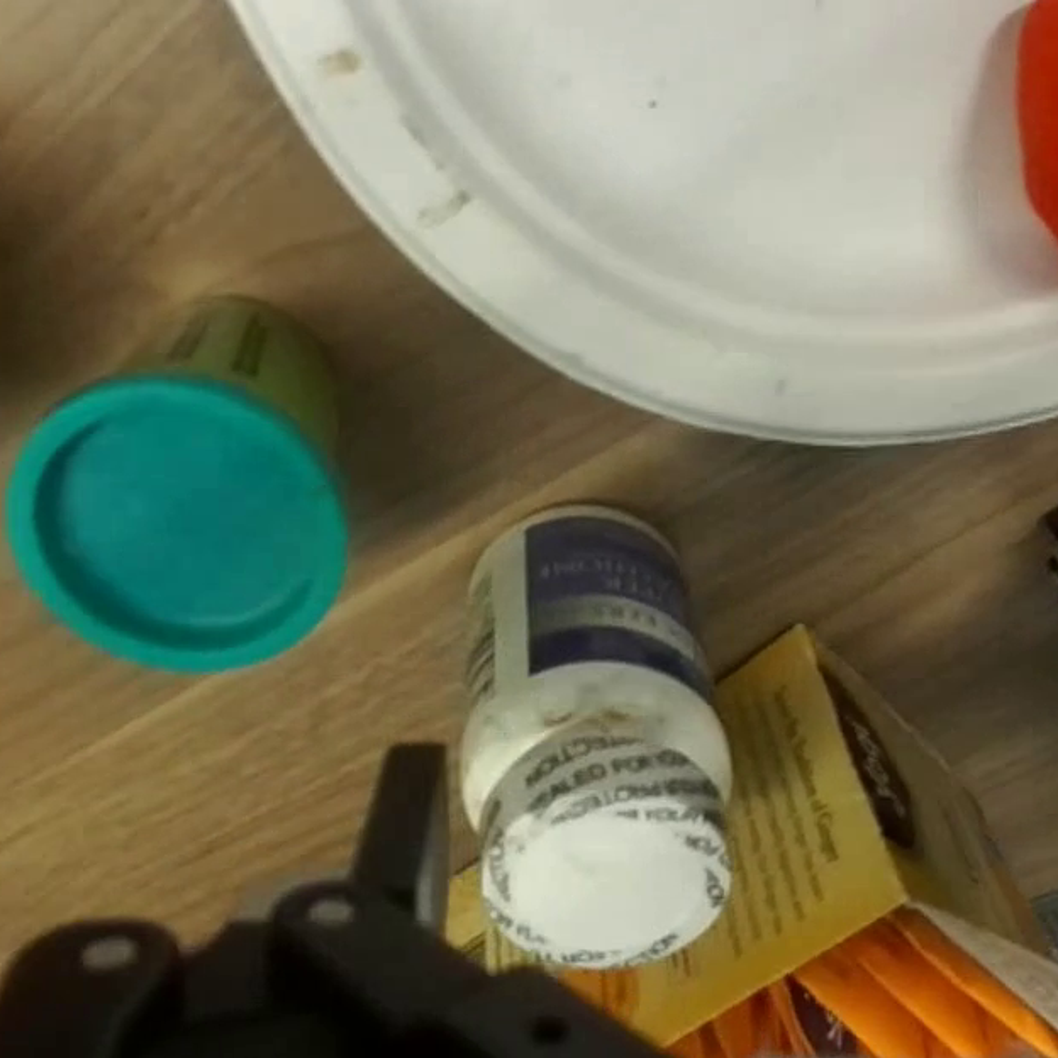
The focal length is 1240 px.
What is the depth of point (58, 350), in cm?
22.8
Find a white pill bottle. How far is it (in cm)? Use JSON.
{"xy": [592, 735], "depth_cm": 19.5}
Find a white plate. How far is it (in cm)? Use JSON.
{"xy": [690, 180], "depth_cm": 21.3}
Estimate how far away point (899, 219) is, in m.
0.218
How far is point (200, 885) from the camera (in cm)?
30.7
